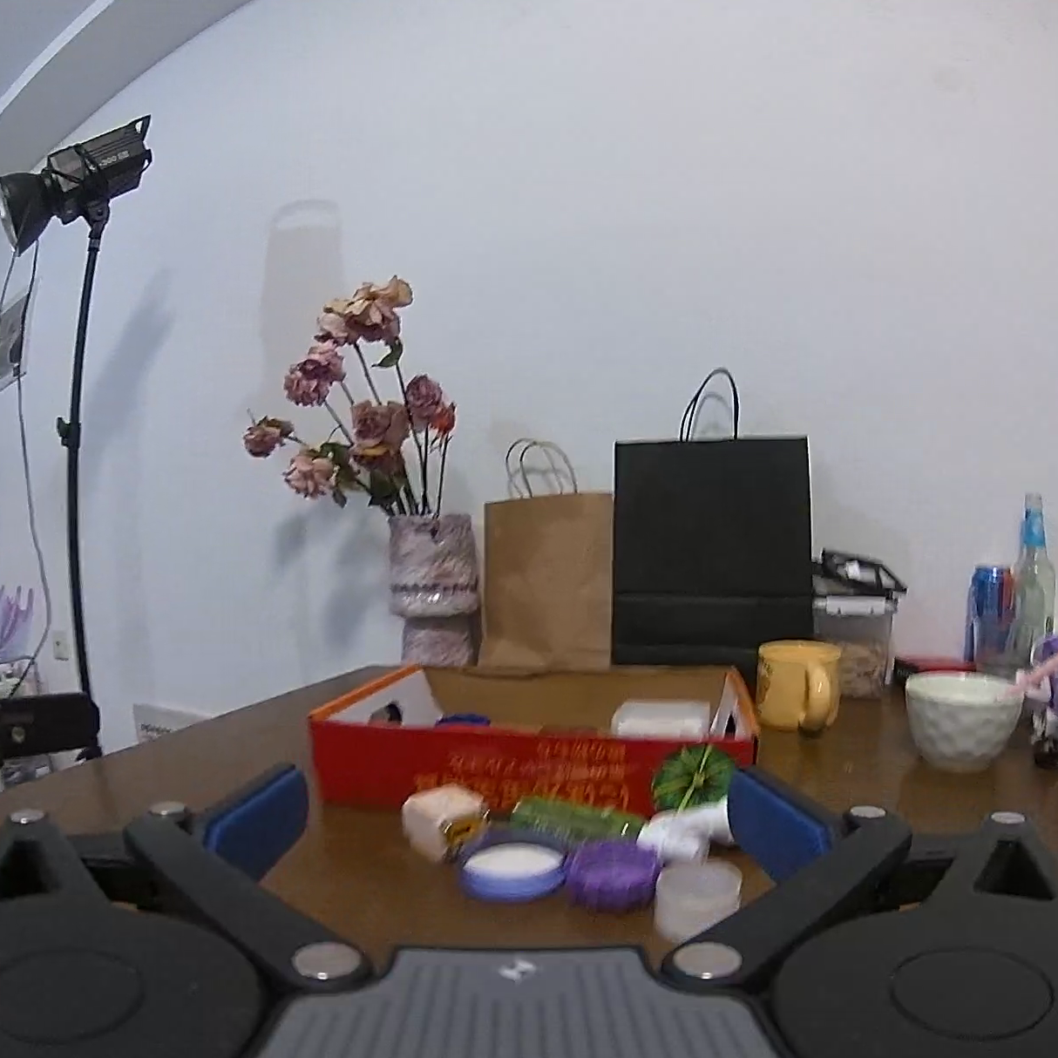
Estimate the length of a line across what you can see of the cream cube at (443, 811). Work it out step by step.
Physical size ≈ 5.4 cm
Endpoints: (409, 845), (467, 789)
Size in the image = √((467 - 409)² + (845 - 789)²) = 81 px
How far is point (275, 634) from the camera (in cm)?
117.6
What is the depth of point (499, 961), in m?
0.056
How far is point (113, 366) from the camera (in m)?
1.304
